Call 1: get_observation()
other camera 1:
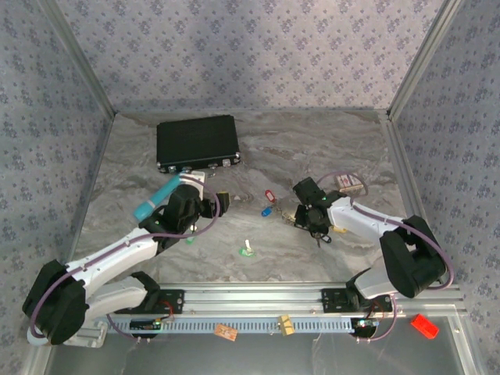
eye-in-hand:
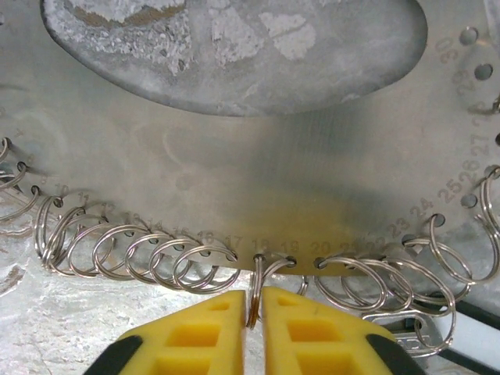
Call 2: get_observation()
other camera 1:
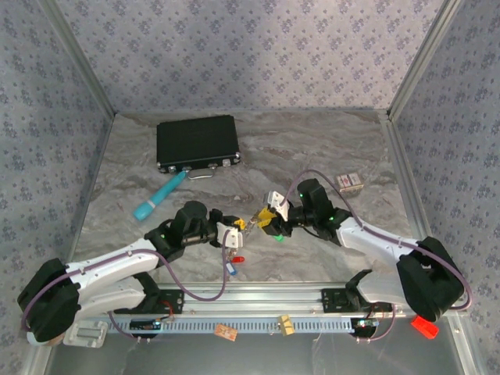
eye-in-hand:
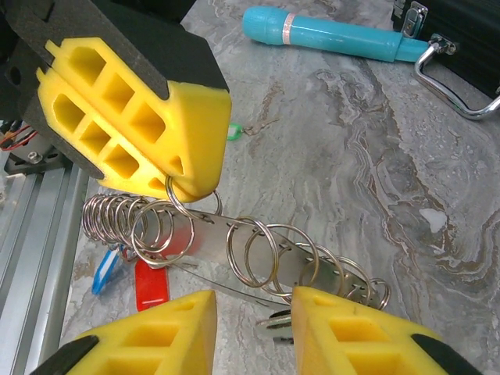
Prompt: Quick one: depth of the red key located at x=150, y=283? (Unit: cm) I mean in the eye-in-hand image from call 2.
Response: ~22.9 cm

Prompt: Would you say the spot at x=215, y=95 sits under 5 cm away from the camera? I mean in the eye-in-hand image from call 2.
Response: no

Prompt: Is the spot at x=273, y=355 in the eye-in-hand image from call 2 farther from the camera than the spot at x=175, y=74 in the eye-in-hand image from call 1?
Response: yes

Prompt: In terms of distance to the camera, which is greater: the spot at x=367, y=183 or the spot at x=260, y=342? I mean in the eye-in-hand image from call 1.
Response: the spot at x=260, y=342

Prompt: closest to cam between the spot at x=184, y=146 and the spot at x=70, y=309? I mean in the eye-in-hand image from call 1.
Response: the spot at x=184, y=146

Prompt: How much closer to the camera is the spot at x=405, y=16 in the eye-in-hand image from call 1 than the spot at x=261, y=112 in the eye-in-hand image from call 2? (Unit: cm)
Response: 25.6 cm

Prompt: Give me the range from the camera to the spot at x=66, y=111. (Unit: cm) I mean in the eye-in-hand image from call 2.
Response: ~10.4 cm

